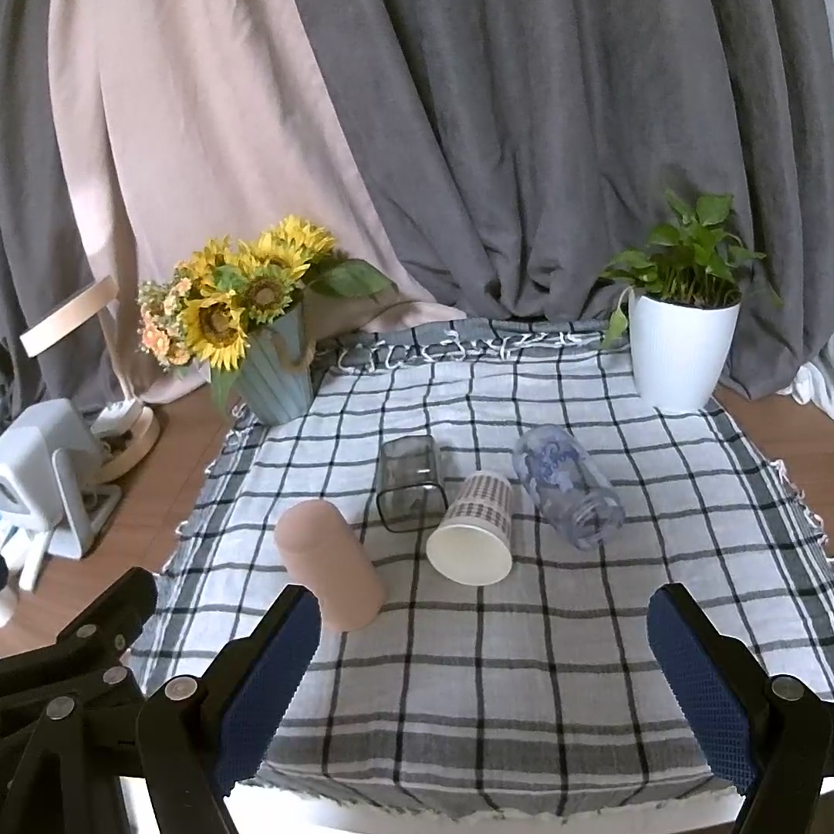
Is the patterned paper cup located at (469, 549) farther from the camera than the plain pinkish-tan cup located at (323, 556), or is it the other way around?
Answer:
patterned paper cup
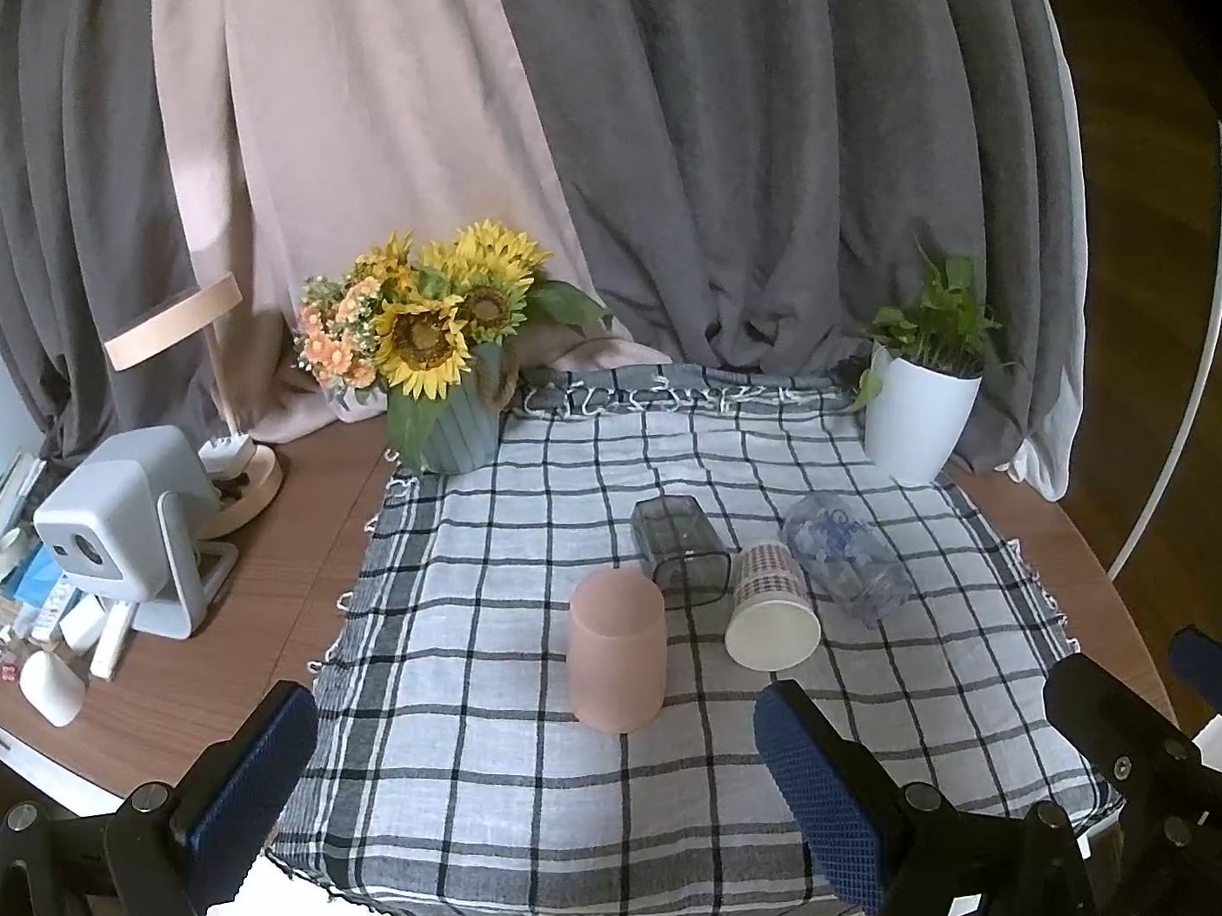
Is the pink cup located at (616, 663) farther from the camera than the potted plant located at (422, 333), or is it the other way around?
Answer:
potted plant
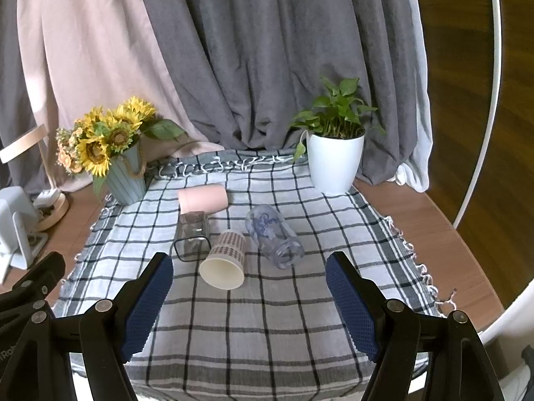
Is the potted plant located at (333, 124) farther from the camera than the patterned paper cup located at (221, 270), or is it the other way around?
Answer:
potted plant
